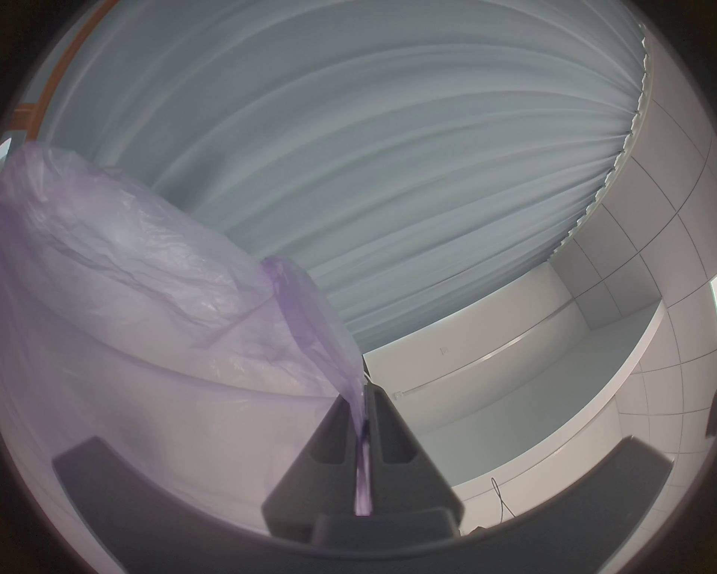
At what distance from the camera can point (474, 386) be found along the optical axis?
62.96 inches

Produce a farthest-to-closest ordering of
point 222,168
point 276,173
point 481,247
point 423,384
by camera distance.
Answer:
point 423,384 → point 481,247 → point 276,173 → point 222,168

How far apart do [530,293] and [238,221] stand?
8.393 ft

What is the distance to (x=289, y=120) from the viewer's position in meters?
0.249

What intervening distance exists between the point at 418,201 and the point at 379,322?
34.76 inches

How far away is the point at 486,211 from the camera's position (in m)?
0.667

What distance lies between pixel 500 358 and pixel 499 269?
96.7 centimetres

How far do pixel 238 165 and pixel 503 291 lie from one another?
2.354m

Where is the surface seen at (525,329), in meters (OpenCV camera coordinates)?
(1.761, 0.435, 1.621)

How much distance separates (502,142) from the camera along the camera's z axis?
403 mm

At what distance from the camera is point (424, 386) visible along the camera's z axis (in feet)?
5.681

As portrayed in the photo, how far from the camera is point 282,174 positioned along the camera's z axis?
0.375m

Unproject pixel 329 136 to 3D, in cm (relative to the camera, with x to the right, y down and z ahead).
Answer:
(-5.4, -29.2, 31.3)

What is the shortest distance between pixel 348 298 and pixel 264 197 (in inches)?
22.80

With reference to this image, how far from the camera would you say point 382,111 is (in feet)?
0.920

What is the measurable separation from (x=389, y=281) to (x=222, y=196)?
725 millimetres

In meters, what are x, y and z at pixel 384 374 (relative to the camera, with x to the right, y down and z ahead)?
(0.266, 0.887, 1.877)

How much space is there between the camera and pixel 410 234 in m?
0.641

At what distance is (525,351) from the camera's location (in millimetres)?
1552

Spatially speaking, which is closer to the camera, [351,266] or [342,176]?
[342,176]

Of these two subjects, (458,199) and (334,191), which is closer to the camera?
(334,191)

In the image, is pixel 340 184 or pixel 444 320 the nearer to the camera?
pixel 340 184

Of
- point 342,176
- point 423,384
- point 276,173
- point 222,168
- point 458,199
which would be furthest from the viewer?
point 423,384
